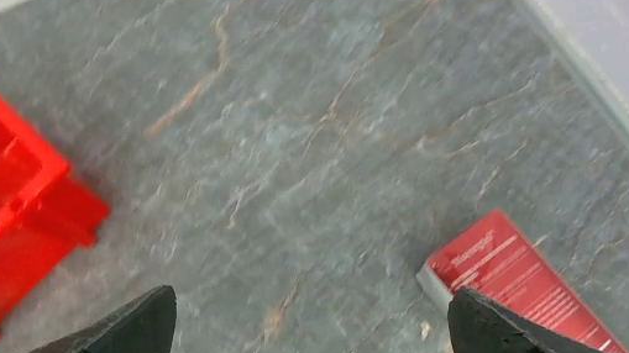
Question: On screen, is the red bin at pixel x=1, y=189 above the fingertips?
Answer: Yes.

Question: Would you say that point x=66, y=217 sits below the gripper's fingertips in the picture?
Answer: No.

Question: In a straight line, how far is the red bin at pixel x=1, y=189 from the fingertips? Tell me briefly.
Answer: Around 30.8 centimetres, I'd say.

